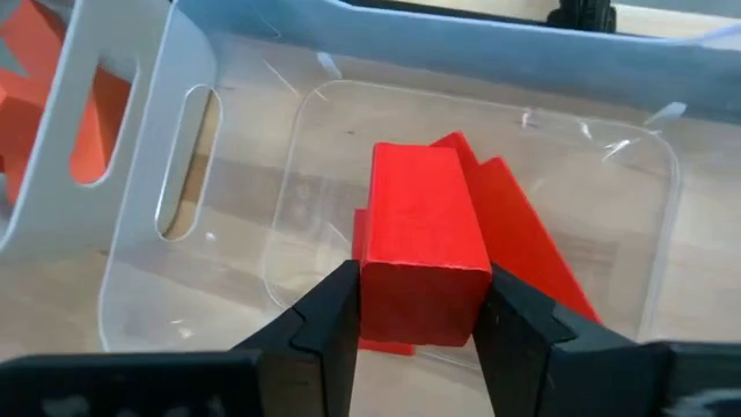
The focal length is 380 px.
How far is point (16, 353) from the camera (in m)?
0.23
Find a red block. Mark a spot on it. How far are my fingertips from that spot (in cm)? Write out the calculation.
Where the fingertips would meet: pixel (412, 274), depth ~ 10.9 cm
Red block: pixel (425, 270), depth ~ 8.2 cm
Forward = object depth - fingertip depth = 8.2 - 10.9 = -2.7 cm
Right of the fingertips ~ 0.0 cm
Down from the fingertips ~ -0.5 cm
Straight-line distance = sqrt(forward**2 + right**2 + down**2) = sqrt((-2.7)**2 + 0.0**2 + (-0.5)**2) = 2.7 cm
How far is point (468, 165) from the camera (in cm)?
16.0
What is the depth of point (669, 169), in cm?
16.1
